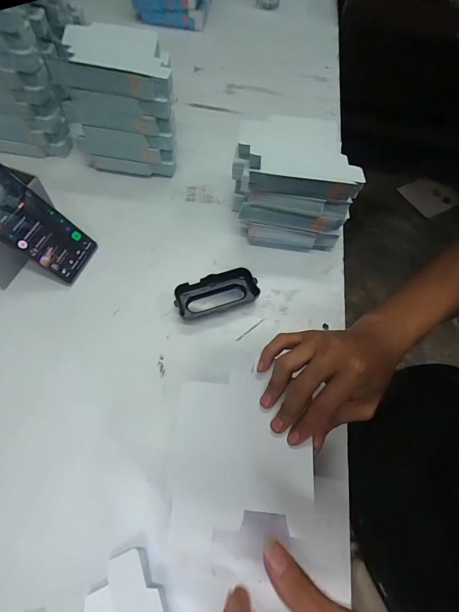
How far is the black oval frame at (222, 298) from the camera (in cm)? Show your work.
Endpoints: (174, 306), (256, 279)
True size ~ 11.7 cm
Apparent size = sqrt((256 - 174)**2 + (306 - 279)**2) = 86 px
Focal length ~ 310 px
Depth = focal length * true size / apparent size = 310 * 11.7 / 86 = 42.2 cm
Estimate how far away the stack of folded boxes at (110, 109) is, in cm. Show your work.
Endpoints: (110, 24), (110, 172)
True size ~ 23.2 cm
Apparent size = 172 - 24 = 148 px
Depth = focal length * true size / apparent size = 310 * 23.2 / 148 = 48.6 cm
